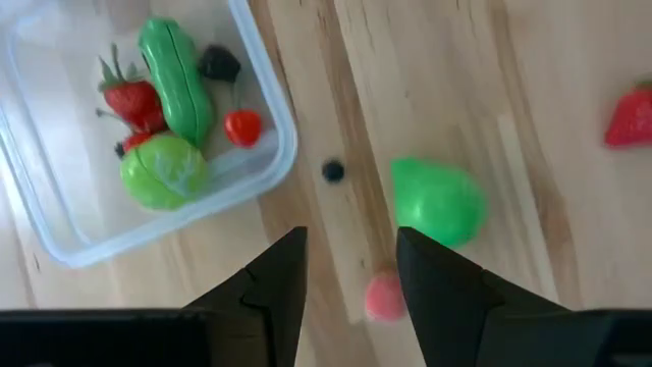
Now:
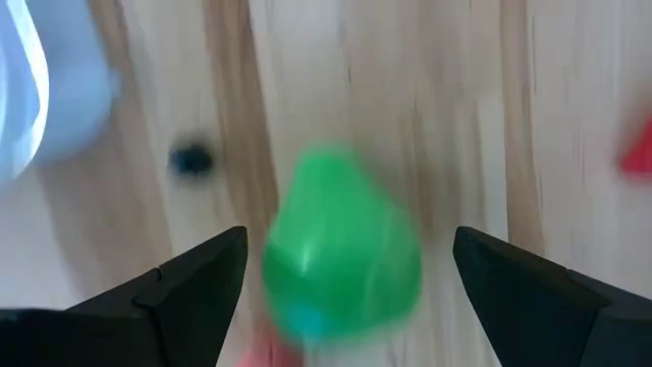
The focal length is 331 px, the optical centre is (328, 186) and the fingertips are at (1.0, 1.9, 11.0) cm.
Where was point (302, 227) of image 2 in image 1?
[410, 195]
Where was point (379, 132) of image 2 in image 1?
[436, 143]
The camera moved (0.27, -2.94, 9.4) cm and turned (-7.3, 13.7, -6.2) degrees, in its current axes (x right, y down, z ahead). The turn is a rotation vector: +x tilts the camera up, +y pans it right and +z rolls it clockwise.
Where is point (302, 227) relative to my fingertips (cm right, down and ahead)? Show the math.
Match in image 1: (410, 195)
Lens distortion: small
Corrected for the turn = (410, 195) rotated by (7.3, -13.7, 6.2) degrees = (330, 157)
Shift in y = 157 - 227 = -70 px
Pixels from centre = 157 - 186 = -29 px
Depth = (focal length × move down - pixels from centre × move ahead) / shift = (331 × (-2.94) - (-29) × 9.4) / (-70) = (-973.14 - (-272.6)) / (-70) = -700.54 / (-70) = 10.0 cm
Right of the camera = (x - centre x) × depth / focal length = (302 - 328) × 10.0 / 331 = -0.8 cm
Down from the camera = (y - centre y) × depth / focal length = (227 - 186) × 10.0 / 331 = 1.2 cm
Offset = (right, down, depth) - fingertips = (-0.8, 1.2, 10.0) - (1.0, 1.9, 11.0) = (-1.8, -0.7, -1.0) cm
Would the fingertips close on that exact spot? yes
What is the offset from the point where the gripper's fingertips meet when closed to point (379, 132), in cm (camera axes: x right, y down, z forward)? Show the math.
Match in image 1: (436, 143)
Lens distortion: small
Corrected for the turn = (436, 143) rotated by (7.3, -13.7, 6.2) degrees = (361, 110)
Shift in y = 110 - 132 = -22 px
Pixels from centre = 110 - 186 = -76 px
Depth = (focal length × move down - pixels from centre × move ahead) / shift = (331 × (-2.94) - (-76) × 9.4) / (-22) = (-973.14 - (-714.4)) / (-22) = -258.74 / (-22) = 11.8 cm
Right of the camera = (x - centre x) × depth / focal length = (379 - 328) × 11.8 / 331 = 1.8 cm
Down from the camera = (y - centre y) × depth / focal length = (132 - 186) × 11.8 / 331 = -1.9 cm
Offset = (right, down, depth) - fingertips = (1.8, -1.9, 11.8) - (1.0, 1.9, 11.0) = (0.8, -3.8, 0.8) cm
Would the fingertips close on that exact spot? no
